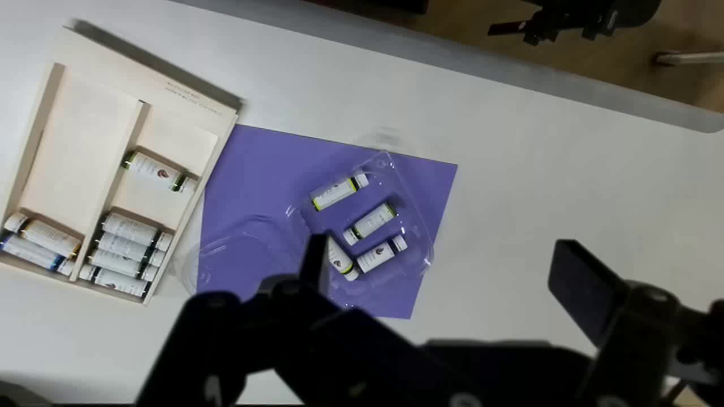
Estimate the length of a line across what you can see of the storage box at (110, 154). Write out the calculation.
Physical size ≈ 29.6 cm
Endpoints: (52, 278), (156, 57)
Size in pixels = √((156 - 52)² + (278 - 57)²) = 244 px
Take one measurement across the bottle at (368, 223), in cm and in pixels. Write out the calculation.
Physical size ≈ 7.8 cm
Endpoints: (346, 239), (393, 207)
Size in pixels = √((393 - 346)² + (239 - 207)²) = 57 px
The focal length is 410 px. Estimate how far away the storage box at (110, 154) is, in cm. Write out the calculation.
Depth = focal length · physical size / size in pixels = 410 · 29.6 / 244 = 49.7 cm
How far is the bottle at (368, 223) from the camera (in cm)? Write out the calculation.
Depth = focal length · physical size / size in pixels = 410 · 7.8 / 57 = 56.1 cm
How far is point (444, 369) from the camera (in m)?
0.08
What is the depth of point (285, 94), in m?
0.50
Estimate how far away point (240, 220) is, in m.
0.55
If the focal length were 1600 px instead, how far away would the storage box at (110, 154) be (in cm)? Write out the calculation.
Depth = focal length · physical size / size in pixels = 1600 · 29.6 / 244 = 194.1 cm
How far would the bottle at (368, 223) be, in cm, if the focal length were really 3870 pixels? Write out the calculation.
Depth = focal length · physical size / size in pixels = 3870 · 7.8 / 57 = 529.6 cm
